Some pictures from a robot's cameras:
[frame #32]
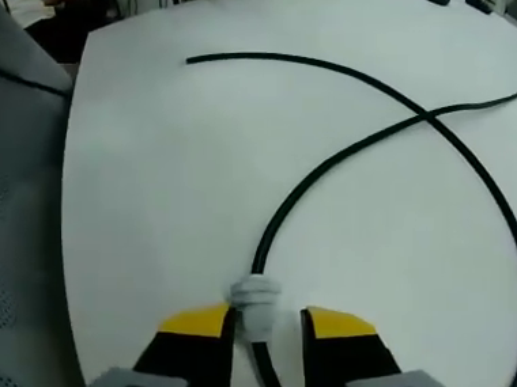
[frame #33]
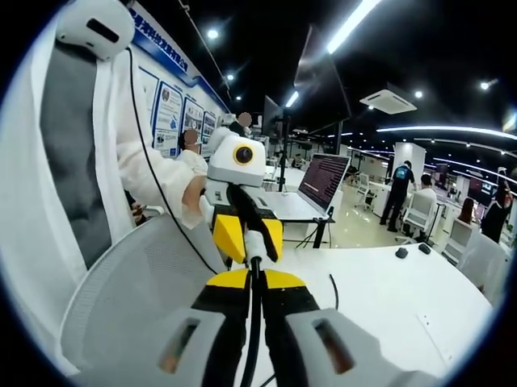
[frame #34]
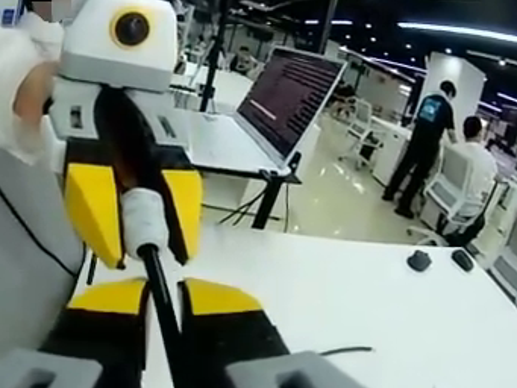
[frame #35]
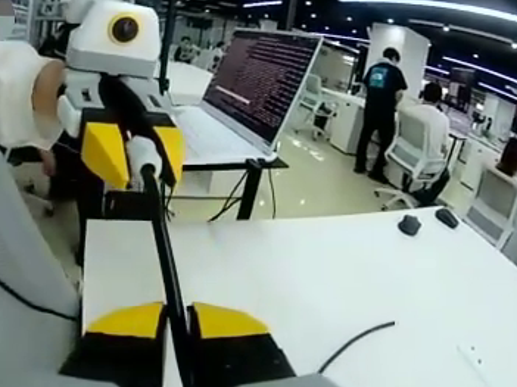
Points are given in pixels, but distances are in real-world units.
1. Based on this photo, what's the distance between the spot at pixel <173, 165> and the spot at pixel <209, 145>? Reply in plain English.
Around 403 mm, point to point.
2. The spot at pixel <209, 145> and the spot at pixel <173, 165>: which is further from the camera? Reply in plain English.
Probably the spot at pixel <209, 145>.
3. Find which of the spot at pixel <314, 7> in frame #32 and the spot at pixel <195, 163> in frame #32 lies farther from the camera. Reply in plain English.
The spot at pixel <314, 7> in frame #32, I'd say.
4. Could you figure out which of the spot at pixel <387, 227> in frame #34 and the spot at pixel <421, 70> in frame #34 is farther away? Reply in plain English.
The spot at pixel <421, 70> in frame #34, I'd say.
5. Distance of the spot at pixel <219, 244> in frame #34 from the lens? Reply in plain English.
It's 605 mm away.
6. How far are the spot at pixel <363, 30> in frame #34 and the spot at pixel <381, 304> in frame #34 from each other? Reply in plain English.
Looks like 5607 mm.
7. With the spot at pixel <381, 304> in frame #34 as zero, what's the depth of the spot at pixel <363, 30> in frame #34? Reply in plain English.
It's 4414 mm deeper.
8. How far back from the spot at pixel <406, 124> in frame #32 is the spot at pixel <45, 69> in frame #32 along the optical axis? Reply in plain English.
Depth difference is 35 mm.
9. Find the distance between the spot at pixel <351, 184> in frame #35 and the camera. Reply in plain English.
The depth is 3146 mm.
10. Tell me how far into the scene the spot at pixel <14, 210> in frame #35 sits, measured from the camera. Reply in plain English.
It's roughly 248 mm from the lens.
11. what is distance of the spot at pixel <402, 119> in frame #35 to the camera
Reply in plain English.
The spot at pixel <402, 119> in frame #35 sits about 2628 mm away.
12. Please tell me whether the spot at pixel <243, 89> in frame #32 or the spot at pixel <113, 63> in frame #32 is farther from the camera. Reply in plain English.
The spot at pixel <113, 63> in frame #32, it's more distant.
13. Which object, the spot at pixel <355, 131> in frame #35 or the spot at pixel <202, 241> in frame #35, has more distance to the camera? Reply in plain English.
That's the spot at pixel <355, 131> in frame #35.
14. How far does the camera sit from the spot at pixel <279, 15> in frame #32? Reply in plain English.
360 mm or so.
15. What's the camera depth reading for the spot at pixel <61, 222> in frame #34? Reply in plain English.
379 mm or so.
